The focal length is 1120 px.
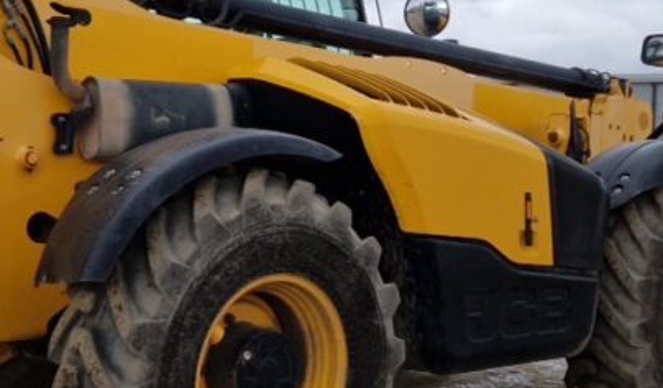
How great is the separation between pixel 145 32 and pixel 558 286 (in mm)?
1853

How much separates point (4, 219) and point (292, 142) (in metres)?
0.91

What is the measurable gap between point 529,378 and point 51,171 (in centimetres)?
362

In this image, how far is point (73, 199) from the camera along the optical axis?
3.20m

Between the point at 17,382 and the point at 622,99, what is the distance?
3.68 metres

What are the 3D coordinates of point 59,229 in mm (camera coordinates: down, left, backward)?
(101, 764, -3112)

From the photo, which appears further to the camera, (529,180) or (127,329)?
(529,180)

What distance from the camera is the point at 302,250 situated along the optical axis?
3.37m

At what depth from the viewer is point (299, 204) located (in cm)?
339

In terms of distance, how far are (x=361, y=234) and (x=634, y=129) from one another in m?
2.80

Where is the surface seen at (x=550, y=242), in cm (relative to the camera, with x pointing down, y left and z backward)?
(18, -82, -436)

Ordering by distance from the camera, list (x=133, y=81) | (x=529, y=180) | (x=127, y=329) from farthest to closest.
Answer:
(x=529, y=180) > (x=133, y=81) > (x=127, y=329)

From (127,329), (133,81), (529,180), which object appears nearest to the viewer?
(127,329)

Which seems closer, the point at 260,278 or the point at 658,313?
the point at 260,278

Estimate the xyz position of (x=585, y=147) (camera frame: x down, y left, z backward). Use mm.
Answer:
(-249, -1323, -6071)

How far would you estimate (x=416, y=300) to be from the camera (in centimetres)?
401

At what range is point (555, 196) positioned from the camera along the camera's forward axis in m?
4.42

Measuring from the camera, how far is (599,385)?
480cm

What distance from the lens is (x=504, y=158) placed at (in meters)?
4.17

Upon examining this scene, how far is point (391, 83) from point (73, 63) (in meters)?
1.36

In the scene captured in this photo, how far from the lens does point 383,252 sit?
4.23 metres

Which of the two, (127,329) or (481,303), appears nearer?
(127,329)

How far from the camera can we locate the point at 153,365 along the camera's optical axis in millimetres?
2993
